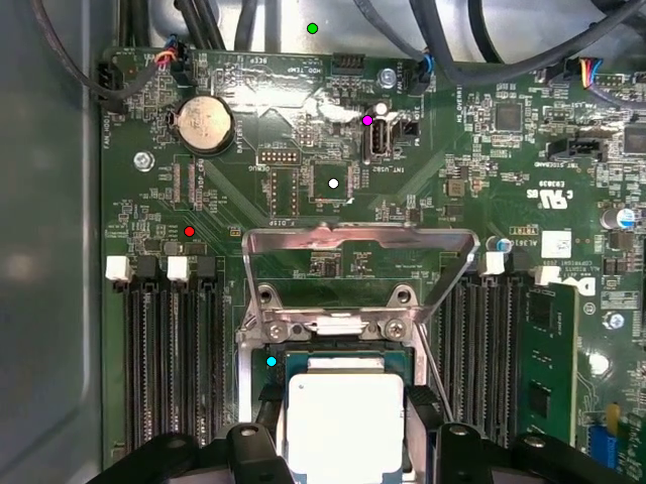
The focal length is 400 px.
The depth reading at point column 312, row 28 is 17.4 cm.
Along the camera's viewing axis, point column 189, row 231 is 15.7 cm out.
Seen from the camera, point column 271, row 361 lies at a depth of 15.8 cm.
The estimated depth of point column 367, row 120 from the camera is 16.1 cm.
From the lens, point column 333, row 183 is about 16.2 cm away.
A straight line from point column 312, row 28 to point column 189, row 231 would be 10.3 cm long.
